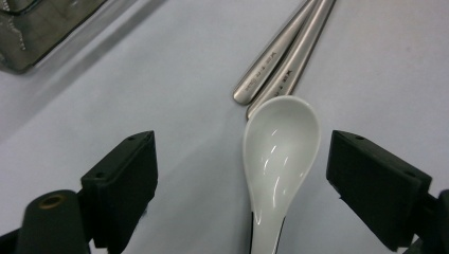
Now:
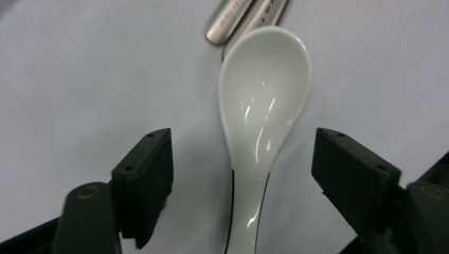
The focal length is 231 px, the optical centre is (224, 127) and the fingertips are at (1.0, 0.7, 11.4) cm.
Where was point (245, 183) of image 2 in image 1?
[262, 225]
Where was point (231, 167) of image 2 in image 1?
[251, 210]
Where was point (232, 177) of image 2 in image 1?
[251, 218]
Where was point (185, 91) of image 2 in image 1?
[214, 141]
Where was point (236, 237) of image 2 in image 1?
out of view
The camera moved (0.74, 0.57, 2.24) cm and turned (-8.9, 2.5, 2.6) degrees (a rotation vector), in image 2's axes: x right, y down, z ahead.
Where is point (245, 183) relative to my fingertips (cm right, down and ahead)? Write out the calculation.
Match in image 1: (262, 225)
Lens distortion: small
With the camera's turn undone = (262, 225) rotated by (8.9, -2.5, -2.6) degrees = (253, 183)
Disparity in x = 253 − 245 = 8 px, too small to triangulate
Depth ≈ 11.7 cm
Right of the camera = (x − centre x) × depth / focal length = (245 − 224) × 11.7 / 231 = 1.1 cm
Down from the camera = (y − centre y) × depth / focal length = (183 − 127) × 11.7 / 231 = 2.8 cm
Offset = (right, down, depth) − fingertips = (1.1, 2.8, 11.7) − (1.0, 0.7, 11.4) = (0.1, 2.1, 0.3) cm
Between the fingers? no
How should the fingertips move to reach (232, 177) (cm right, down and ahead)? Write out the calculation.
Match in image 1: (251, 218)
Lens distortion: small
With the camera's turn undone = (251, 218) rotated by (8.9, -2.5, -2.6) degrees = (243, 177)
Disparity in x = 243 − 232 = 11 px
Pixels from centre = 243 − 224 = 19 px
Depth = (focal length × move right − pixels from centre × move ahead) / disparity = (231 × 0.74 − 19 × 2.24) / 11 = (170.94 − 42.56) / 11 = 128.38 / 11 = 11.7 cm
Right of the camera = (x − centre x) × depth / focal length = (232 − 224) × 11.7 / 231 = 0.4 cm
Down from the camera = (y − centre y) × depth / focal length = (177 − 127) × 11.7 / 231 = 2.5 cm
Offset = (right, down, depth) − fingertips = (0.4, 2.5, 11.7) − (1.0, 0.7, 11.4) = (-0.6, 1.8, 0.3) cm
Between the fingers? maybe
